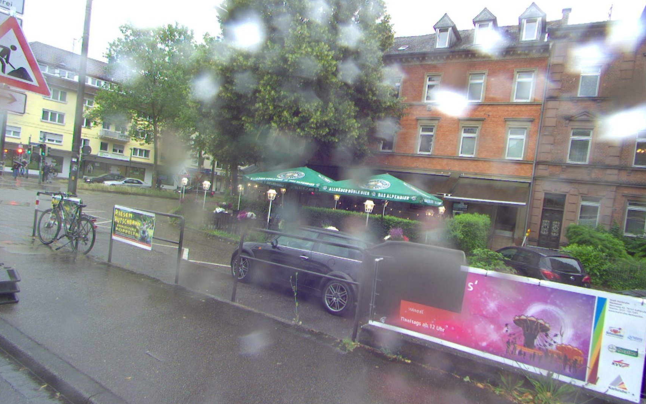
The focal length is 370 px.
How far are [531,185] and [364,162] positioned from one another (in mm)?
10080

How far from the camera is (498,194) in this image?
21.2 meters

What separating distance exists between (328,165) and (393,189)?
616 inches

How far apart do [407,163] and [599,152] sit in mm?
11018

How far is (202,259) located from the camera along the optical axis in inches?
409

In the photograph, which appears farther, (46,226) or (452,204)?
(452,204)

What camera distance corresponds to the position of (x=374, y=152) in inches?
937

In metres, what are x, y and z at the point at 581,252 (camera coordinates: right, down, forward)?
(10.48, 1.96, 14.81)

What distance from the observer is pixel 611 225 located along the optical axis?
785 inches

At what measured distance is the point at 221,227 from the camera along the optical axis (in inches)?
719

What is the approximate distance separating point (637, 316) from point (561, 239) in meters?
21.3

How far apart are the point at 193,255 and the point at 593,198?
21343 millimetres

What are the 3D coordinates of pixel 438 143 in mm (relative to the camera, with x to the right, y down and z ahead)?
(7786, -3816, 24973)

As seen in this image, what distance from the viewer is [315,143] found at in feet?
70.9

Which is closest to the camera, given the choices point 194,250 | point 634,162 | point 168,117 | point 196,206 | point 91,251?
point 91,251

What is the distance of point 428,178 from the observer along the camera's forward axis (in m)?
24.6

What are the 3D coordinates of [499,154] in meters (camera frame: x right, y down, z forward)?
(10.99, -2.84, 23.00)

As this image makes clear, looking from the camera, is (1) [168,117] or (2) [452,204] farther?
(1) [168,117]

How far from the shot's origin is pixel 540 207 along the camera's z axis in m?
21.6

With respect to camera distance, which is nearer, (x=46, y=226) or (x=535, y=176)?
(x=46, y=226)

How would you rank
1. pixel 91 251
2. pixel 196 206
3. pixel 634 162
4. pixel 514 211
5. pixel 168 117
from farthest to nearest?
pixel 168 117 → pixel 514 211 → pixel 634 162 → pixel 196 206 → pixel 91 251

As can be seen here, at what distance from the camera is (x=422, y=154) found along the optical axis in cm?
2562

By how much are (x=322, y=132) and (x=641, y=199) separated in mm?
17264
